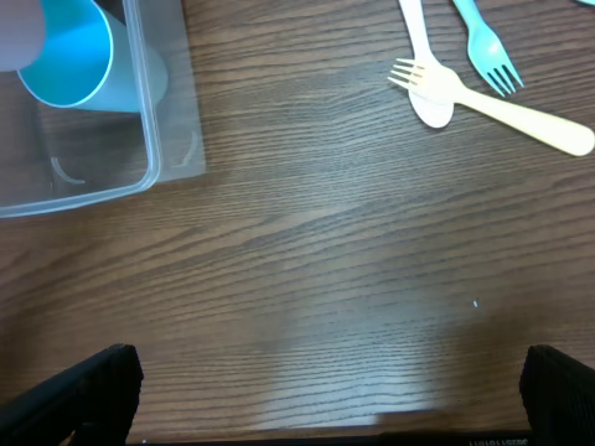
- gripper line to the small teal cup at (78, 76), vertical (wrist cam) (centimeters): 4.8 up
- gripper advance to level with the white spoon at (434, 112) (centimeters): 24.0
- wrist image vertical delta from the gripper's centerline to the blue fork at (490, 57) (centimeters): 5.9 up
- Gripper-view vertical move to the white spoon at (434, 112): up
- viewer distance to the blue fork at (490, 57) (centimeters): 29.7
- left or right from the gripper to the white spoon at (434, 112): right
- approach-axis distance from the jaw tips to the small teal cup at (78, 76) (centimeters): 22.2
